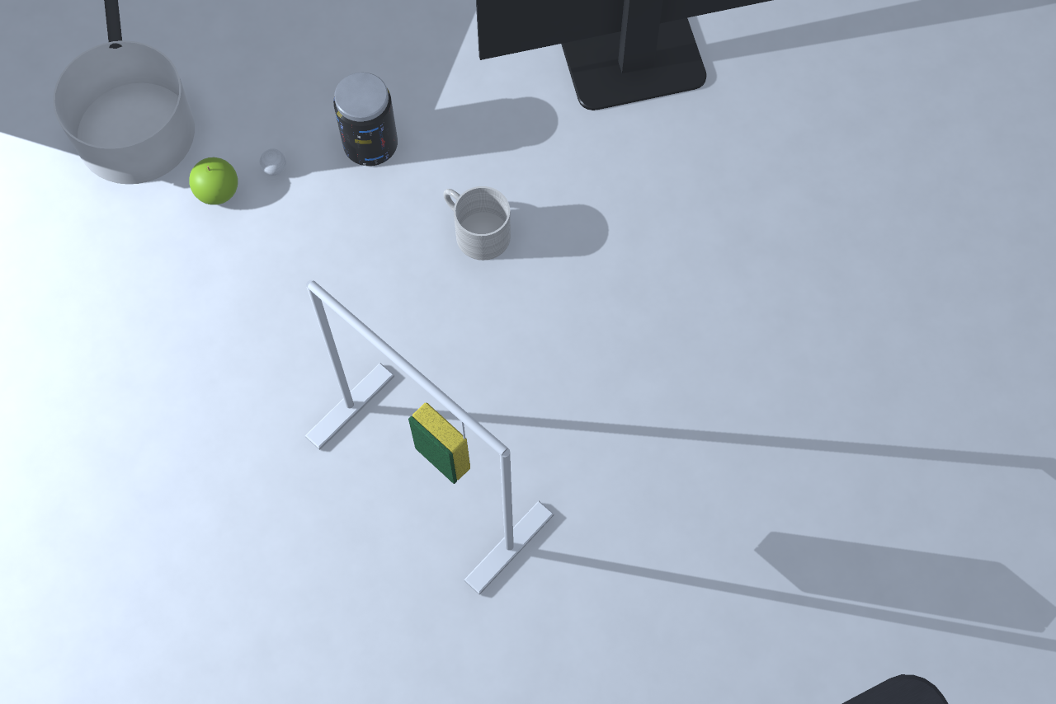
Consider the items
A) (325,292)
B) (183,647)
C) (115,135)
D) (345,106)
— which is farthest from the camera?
(115,135)

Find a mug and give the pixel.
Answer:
(481,221)

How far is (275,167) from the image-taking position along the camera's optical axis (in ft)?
7.574

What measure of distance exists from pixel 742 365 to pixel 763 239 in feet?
0.727

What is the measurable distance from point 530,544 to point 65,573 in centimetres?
67.1

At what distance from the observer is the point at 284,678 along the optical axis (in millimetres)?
2025

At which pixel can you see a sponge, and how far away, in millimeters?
(440, 443), 1796 millimeters

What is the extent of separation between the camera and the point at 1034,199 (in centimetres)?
232.2

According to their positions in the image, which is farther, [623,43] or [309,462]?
[623,43]

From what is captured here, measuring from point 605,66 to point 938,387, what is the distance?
0.756 m

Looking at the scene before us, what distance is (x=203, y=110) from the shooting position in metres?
2.388

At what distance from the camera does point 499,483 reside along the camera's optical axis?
2.136m

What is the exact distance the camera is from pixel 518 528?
2.097 meters

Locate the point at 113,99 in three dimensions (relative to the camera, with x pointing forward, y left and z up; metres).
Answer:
(2.393, 0.687, 0.419)

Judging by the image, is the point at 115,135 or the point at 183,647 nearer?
the point at 183,647

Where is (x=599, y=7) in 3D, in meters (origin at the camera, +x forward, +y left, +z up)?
(2.265, -0.112, 0.541)

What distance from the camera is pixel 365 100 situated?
7.292ft

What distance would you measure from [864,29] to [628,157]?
478 mm

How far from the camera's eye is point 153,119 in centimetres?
237.8
